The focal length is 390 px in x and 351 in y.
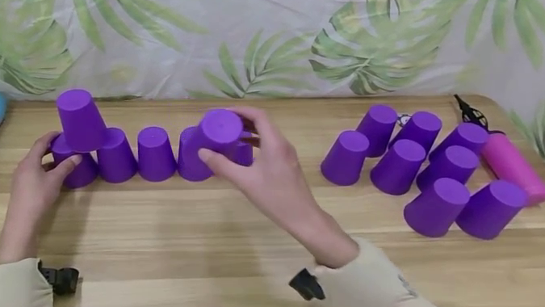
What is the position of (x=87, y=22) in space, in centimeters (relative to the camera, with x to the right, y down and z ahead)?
(-27.7, -21.7, 53.3)

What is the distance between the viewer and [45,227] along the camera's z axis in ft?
1.724

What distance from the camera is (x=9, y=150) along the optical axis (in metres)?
0.595

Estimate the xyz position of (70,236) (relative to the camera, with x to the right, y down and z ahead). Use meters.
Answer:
(-0.276, 0.127, 0.527)

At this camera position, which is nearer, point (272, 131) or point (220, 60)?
point (272, 131)

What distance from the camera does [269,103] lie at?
0.757 metres

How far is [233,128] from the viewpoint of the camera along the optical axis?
0.397 metres

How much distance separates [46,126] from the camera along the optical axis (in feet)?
2.082

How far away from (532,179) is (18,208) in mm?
706

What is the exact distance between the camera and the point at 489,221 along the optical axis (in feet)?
1.911

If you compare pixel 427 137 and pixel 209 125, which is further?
pixel 427 137

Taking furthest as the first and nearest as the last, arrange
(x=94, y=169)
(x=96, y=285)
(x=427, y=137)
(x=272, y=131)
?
(x=427, y=137) > (x=94, y=169) > (x=96, y=285) > (x=272, y=131)

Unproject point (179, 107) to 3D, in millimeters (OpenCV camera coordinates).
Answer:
(-172, -94, 707)

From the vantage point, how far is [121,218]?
1.816 feet

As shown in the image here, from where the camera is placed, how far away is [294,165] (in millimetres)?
389

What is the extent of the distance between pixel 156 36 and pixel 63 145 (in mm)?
242

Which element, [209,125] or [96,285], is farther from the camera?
[96,285]

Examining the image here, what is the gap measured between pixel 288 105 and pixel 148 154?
305mm

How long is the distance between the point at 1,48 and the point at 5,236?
0.339m

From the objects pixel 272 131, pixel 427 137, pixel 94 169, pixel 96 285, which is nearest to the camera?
pixel 272 131

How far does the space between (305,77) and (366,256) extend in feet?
1.368

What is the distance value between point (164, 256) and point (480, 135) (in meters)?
0.494

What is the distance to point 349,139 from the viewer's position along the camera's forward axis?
1.928 ft
